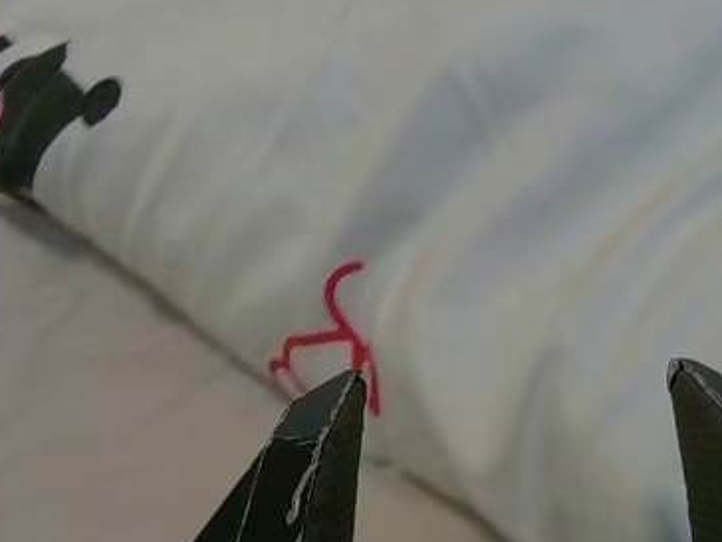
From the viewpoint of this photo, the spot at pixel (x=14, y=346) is 33.7 cm away.
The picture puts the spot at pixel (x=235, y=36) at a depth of 26.7 cm.
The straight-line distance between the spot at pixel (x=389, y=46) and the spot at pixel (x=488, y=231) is 6.4 cm.
